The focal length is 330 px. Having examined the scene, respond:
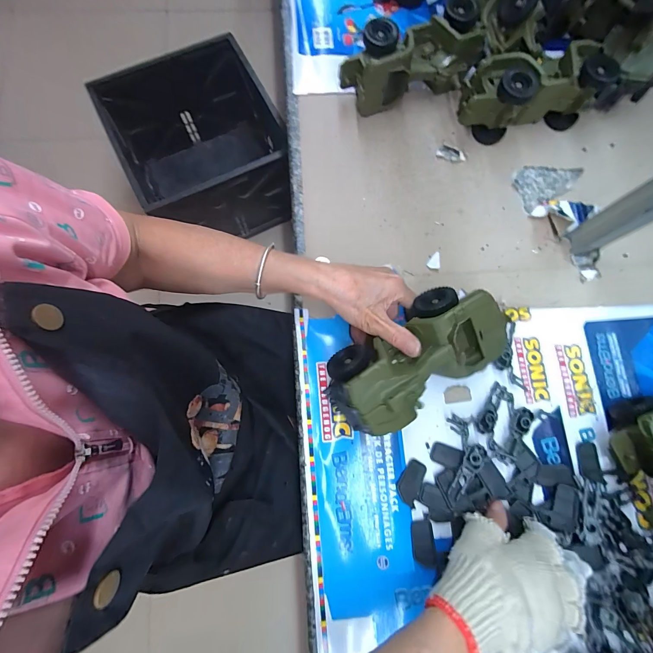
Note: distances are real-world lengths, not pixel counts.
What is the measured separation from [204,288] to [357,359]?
0.580 ft

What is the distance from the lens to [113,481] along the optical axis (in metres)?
0.215

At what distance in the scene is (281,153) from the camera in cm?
86.1

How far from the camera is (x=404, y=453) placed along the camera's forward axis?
1.240 ft

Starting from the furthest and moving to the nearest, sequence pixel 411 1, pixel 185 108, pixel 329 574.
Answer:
pixel 185 108, pixel 411 1, pixel 329 574

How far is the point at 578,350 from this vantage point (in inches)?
16.12

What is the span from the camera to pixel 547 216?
17.53 inches

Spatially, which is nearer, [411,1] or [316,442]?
[316,442]

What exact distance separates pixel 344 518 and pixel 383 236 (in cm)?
33.7

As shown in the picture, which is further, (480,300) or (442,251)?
(442,251)

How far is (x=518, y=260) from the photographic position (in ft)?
1.427

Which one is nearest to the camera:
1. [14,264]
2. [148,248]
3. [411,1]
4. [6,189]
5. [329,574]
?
[14,264]

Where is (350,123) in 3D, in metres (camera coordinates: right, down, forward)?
(0.034, -0.285, 0.469)

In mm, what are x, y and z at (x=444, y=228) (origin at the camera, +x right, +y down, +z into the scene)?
(156, -130, 442)

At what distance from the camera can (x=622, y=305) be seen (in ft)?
1.395

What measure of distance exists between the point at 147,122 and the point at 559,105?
1.164 metres

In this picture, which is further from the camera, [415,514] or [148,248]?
[415,514]

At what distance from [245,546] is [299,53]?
69.5 centimetres

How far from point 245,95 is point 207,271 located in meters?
0.970

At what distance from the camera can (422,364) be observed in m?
0.324

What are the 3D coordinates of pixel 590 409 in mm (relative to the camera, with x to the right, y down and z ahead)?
(312, 98, 396)

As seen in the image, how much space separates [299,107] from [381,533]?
1.813 feet

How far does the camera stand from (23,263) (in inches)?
7.36
